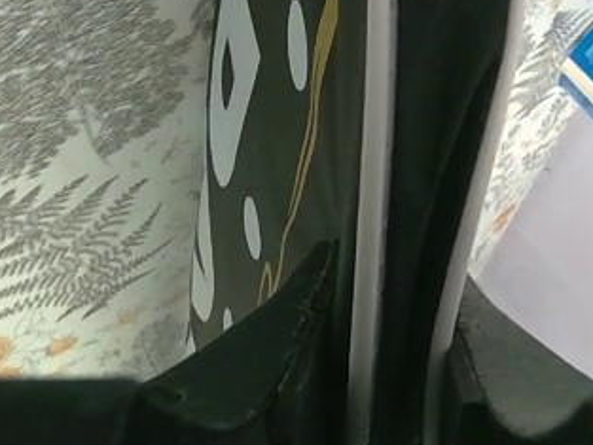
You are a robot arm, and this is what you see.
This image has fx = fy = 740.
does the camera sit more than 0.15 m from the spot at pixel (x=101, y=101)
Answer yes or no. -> Yes
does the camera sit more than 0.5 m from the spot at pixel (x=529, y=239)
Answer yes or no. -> Yes
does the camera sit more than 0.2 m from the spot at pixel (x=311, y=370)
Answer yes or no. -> No
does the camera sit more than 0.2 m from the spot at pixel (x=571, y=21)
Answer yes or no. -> Yes
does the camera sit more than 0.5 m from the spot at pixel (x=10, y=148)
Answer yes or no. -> No
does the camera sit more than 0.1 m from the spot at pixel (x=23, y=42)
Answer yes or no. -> Yes
